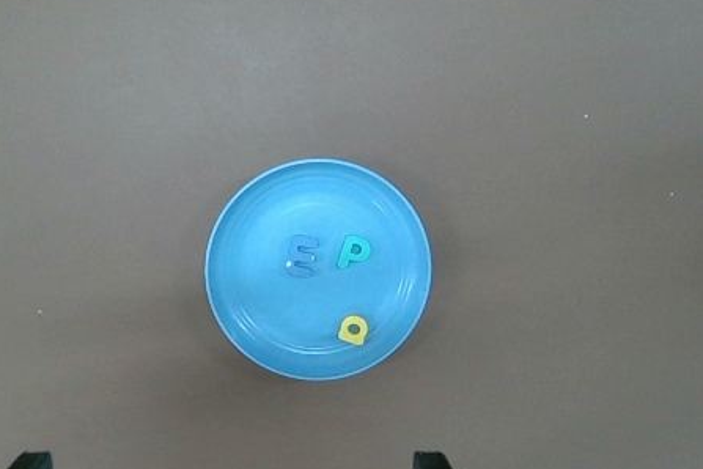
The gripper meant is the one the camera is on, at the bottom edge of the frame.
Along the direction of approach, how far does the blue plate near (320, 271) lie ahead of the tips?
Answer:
About 38.6 cm.
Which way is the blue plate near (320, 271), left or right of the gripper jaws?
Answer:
Right.
